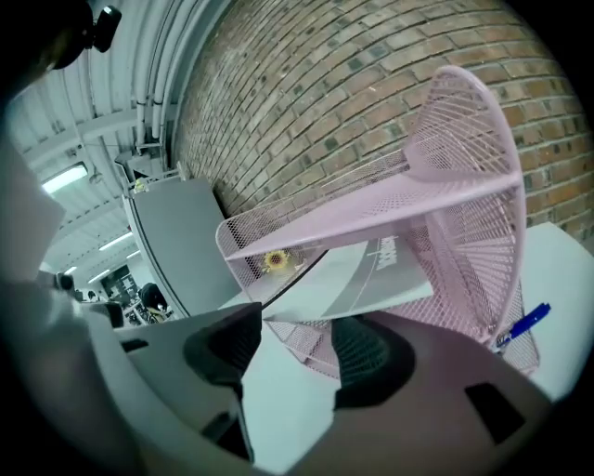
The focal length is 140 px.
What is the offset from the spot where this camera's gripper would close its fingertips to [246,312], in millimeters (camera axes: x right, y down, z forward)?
(-24, -6, -30)

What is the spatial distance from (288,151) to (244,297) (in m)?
0.645

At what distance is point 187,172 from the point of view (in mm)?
1202

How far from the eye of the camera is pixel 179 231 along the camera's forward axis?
2.148 feet

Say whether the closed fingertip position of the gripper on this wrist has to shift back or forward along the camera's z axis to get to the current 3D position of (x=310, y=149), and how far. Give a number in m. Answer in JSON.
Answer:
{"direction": "forward", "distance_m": 0.320}

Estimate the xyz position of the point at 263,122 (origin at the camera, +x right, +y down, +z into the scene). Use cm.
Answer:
(-13.8, -46.8, 47.6)

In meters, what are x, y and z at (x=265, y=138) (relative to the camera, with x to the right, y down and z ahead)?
(-0.127, -0.406, 0.506)

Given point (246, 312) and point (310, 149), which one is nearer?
point (246, 312)

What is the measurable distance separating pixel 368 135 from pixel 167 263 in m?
1.010

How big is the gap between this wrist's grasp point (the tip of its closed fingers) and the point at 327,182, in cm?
42.5

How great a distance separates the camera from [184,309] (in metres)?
0.585

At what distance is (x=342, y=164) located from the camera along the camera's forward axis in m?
0.389

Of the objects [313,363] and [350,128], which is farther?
[350,128]

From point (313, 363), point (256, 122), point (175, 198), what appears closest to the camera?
point (313, 363)

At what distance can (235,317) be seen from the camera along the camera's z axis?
0.220ft

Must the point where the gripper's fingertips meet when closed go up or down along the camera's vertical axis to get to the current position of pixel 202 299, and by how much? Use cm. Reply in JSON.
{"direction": "down", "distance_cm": 30.7}

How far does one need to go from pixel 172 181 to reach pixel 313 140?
4.925ft

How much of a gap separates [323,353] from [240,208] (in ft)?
2.711

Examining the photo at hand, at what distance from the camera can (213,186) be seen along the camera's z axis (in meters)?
0.944

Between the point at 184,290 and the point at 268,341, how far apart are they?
62.3 centimetres

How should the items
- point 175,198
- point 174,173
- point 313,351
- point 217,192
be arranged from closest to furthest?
1. point 313,351
2. point 175,198
3. point 217,192
4. point 174,173

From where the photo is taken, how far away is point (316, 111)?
1.156 ft

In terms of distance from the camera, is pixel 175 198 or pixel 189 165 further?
pixel 189 165

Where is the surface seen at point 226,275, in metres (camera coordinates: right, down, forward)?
(-0.433, 0.246, 0.802)

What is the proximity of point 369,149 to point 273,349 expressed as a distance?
56.3cm

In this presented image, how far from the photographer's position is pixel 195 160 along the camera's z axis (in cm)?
98.2
